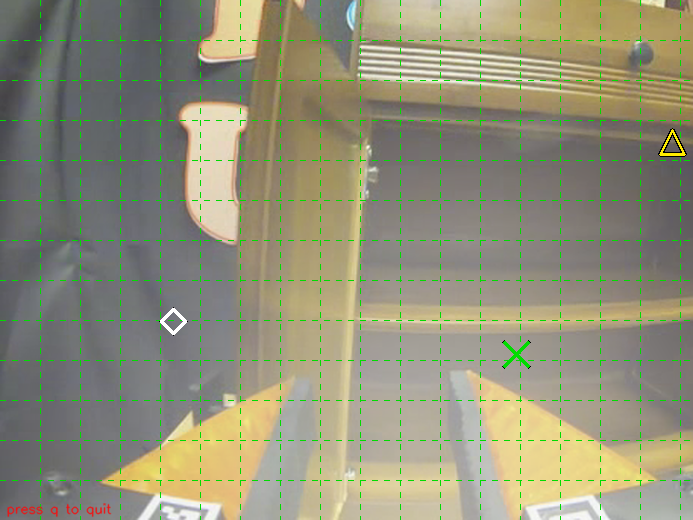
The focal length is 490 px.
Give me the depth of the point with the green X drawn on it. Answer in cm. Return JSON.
{"value_cm": 90.8}
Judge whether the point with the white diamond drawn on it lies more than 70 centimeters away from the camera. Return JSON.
{"value": true}
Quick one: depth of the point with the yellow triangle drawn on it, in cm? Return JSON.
{"value_cm": 42.9}
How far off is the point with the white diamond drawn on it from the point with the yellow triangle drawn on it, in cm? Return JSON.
{"value_cm": 106.1}
